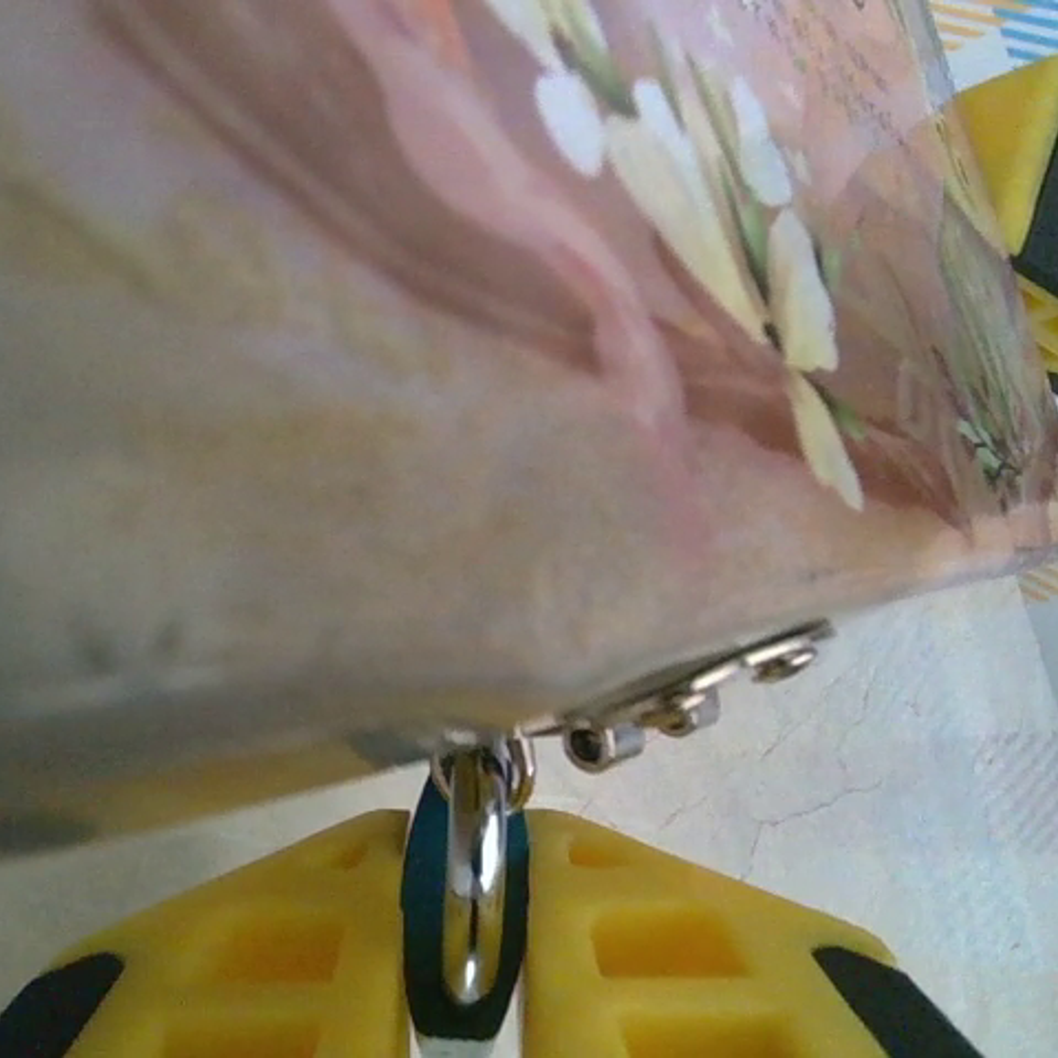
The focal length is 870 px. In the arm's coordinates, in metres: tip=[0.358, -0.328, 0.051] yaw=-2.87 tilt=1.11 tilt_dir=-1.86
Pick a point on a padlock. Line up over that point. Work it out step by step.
Padlock: pixel (470, 893)
Spot straight below the gripper: (280, 868)
Gap right in the picture ~ -0.020 m, ignoring height (the point only appears right of the landing spot because of the viewpoint)
Gap up in the picture ~ -0.004 m
Picture right, in the arm's axes = (cos(yaw), sin(yaw)) = (cos(-2.87), sin(-2.87)) = (-0.963, -0.268)
Picture up, in the arm's axes = (-sin(yaw), cos(yaw)) = (0.268, -0.963)
Move = gap right * picture right + gap up * picture up = -0.020 * (-0.963, -0.268) + (-0.004) * (0.268, -0.963) = (0.018, 0.009) m
Target = tip + move = (0.358, -0.328) + (0.018, 0.009) = (0.376, -0.319) m
Length of the move = sqrt(0.018**2 + 0.009**2) = 0.02012 m
Lined up before the move (within 0.02 m)? 0.02012 >= 0.02, so no
